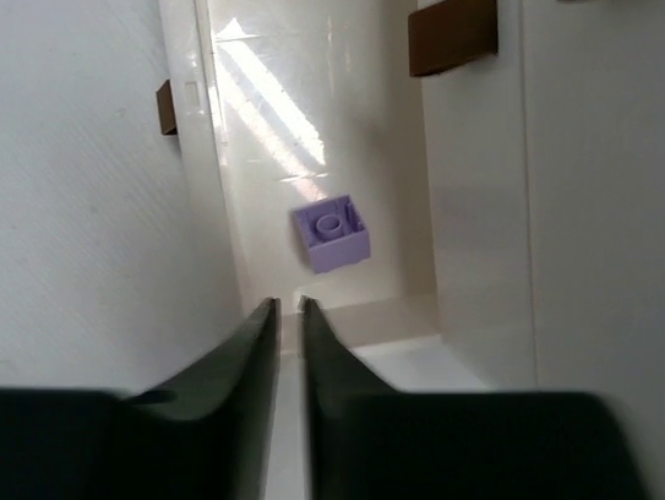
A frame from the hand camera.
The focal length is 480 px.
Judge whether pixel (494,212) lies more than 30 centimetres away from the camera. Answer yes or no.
no

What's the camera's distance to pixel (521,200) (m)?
about 0.144 metres

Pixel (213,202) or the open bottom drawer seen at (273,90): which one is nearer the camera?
pixel (213,202)

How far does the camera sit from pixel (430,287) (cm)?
about 29.3 centimetres

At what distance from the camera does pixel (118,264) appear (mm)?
about 265 millimetres

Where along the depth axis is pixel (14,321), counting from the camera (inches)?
about 10.2 inches

